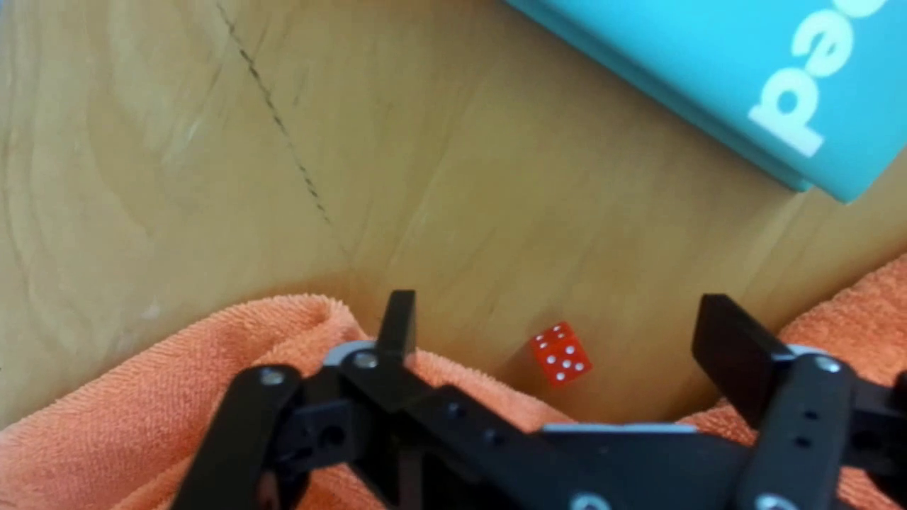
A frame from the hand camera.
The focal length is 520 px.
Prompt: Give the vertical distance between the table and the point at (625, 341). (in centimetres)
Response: 0.0

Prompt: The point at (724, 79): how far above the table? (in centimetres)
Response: 2.7

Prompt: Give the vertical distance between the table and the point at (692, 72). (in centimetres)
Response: 2.6

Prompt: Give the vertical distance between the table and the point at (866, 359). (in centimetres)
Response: 2.6

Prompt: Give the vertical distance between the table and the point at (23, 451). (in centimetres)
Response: 1.9

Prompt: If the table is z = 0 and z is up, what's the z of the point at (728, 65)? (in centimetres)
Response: 2.6

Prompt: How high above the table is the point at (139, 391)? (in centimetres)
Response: 1.5

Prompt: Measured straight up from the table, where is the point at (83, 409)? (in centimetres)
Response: 1.7

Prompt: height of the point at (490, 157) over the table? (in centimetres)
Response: 0.0

